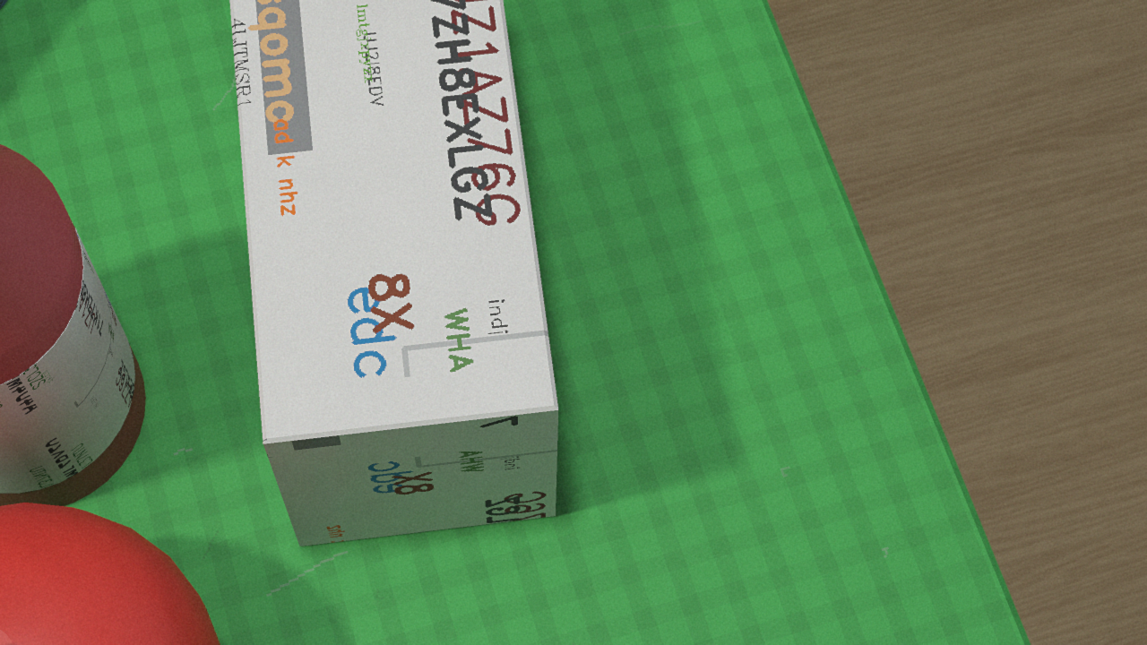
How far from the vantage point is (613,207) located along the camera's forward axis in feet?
1.69

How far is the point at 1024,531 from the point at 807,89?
0.37 meters

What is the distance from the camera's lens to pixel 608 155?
52.0cm

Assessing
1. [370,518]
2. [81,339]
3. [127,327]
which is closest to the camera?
[81,339]

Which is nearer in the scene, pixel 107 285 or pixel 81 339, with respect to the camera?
pixel 81 339

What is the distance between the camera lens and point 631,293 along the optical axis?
0.51 meters

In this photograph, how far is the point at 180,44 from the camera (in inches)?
20.88

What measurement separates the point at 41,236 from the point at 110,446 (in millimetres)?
82

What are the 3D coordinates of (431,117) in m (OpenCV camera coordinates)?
(-0.030, -0.044, 0.442)

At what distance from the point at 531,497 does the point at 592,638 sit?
3.5cm

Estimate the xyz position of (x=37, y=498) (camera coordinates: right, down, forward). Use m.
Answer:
(-0.122, 0.040, 0.472)

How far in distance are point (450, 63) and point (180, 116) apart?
10.4 centimetres

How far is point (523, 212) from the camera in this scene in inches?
17.08

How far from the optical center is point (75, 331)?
424mm

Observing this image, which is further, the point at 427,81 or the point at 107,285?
the point at 107,285

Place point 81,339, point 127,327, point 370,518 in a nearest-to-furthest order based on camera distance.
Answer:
1. point 81,339
2. point 370,518
3. point 127,327

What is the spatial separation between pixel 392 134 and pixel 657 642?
0.13 meters

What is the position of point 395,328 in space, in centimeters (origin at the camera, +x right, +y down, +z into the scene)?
(-3.6, 0.1, 42.3)

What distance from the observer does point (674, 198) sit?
0.52 metres

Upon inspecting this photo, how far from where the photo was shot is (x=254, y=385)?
49.4 cm

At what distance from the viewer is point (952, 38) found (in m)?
1.56

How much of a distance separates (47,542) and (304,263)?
0.250 feet

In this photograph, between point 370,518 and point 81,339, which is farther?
point 370,518
